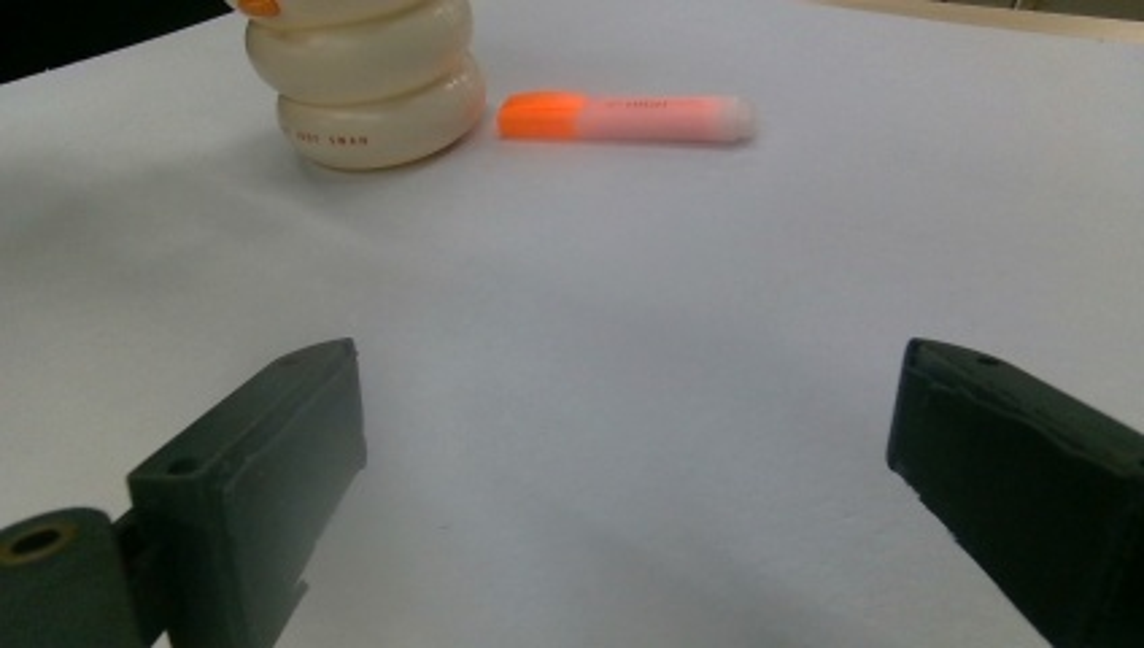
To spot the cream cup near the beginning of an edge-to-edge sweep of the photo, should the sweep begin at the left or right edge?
left
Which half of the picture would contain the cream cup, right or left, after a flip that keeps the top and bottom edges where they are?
right
